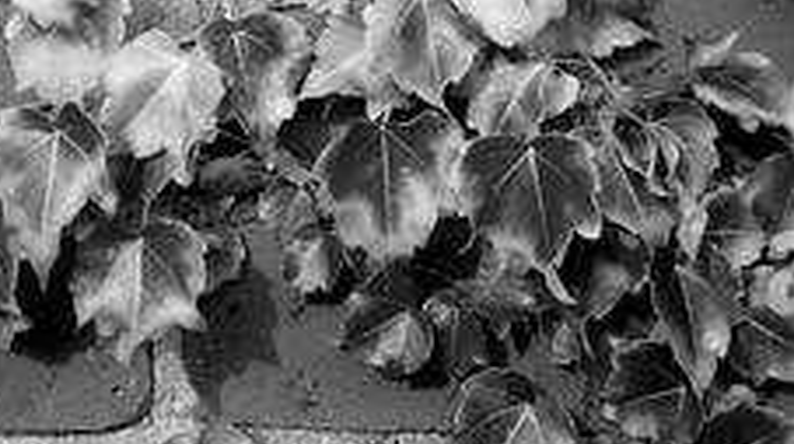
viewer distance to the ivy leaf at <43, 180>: 36in
